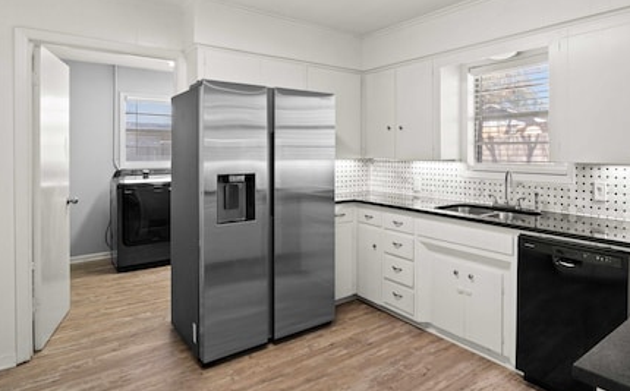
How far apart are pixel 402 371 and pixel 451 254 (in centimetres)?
90

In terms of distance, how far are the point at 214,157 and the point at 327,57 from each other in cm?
183

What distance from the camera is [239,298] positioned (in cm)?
297

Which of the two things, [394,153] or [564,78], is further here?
[394,153]

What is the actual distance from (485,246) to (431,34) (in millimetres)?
1907

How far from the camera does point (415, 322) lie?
338 centimetres

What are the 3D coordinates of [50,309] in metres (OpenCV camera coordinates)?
(-2.01, 0.88, 3.38)

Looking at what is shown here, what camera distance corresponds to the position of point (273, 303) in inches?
124

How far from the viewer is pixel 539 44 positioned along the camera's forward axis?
2799 millimetres

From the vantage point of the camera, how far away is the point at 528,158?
10.4 ft

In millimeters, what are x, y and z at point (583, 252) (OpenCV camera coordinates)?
(1435, 305, 2171)

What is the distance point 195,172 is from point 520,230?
209 centimetres

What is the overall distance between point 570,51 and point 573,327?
66.1 inches

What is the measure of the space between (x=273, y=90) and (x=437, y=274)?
1.83 meters

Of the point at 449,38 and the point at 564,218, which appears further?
the point at 449,38

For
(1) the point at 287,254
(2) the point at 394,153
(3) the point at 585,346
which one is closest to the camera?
(3) the point at 585,346

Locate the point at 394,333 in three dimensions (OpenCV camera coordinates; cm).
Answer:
(64, 108, 329)

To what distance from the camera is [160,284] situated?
4.72 metres

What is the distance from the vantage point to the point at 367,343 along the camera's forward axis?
10.3 ft

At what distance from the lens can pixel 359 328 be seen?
11.1 ft

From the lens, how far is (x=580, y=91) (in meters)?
2.54

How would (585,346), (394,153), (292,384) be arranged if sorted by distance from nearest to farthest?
(585,346) < (292,384) < (394,153)

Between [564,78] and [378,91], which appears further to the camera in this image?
[378,91]
